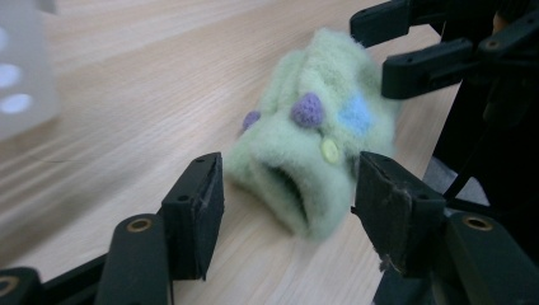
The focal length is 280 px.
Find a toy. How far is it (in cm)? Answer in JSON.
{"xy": [305, 159], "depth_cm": 11.8}
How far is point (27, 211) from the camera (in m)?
0.100
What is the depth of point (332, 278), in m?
0.145
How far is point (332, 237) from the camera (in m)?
0.156
